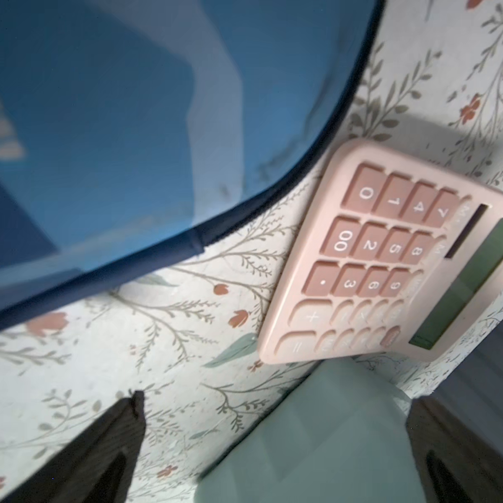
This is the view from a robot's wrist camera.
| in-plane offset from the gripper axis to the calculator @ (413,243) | 0.070 m right, 0.028 m up |
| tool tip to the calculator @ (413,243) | 0.098 m |
